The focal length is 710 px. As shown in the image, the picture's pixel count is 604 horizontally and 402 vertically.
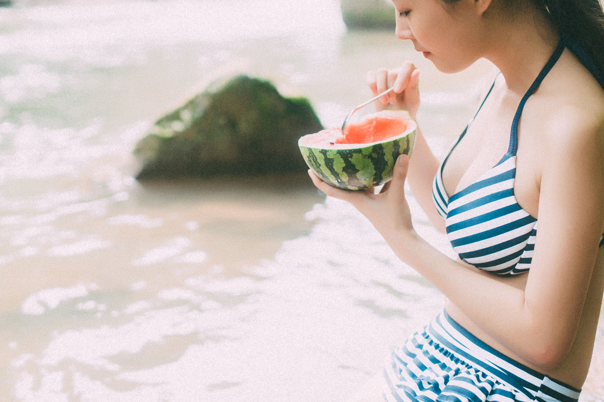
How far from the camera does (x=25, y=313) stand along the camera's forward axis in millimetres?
3571

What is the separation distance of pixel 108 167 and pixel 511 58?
14.2 ft

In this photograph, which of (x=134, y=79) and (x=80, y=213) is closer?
(x=80, y=213)

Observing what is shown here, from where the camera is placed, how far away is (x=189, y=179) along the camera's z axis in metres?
5.42

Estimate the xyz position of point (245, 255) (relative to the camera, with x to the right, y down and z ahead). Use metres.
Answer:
(-0.34, 0.32, 4.17)

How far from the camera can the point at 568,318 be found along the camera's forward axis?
5.18 feet

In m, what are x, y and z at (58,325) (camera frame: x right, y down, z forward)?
(-1.19, 0.61, 3.45)

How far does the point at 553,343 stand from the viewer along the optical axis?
5.26 ft

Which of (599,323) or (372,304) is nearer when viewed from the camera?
(599,323)

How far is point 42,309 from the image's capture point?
142 inches

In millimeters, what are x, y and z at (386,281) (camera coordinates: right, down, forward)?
(448, 428, 3784)

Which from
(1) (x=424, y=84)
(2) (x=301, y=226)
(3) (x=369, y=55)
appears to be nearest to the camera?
(2) (x=301, y=226)

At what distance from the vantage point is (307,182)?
17.5ft

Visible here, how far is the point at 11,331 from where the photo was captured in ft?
11.2

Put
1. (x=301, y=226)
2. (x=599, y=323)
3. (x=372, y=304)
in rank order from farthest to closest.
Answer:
(x=301, y=226) → (x=372, y=304) → (x=599, y=323)

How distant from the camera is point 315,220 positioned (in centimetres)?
467

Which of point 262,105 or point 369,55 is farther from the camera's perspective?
point 369,55

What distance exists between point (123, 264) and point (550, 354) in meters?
2.96

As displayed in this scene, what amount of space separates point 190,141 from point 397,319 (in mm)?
2522

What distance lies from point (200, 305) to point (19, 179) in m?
2.81

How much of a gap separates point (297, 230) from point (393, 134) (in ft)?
8.45

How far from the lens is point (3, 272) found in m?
4.02

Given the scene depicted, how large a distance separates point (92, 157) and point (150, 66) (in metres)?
4.90
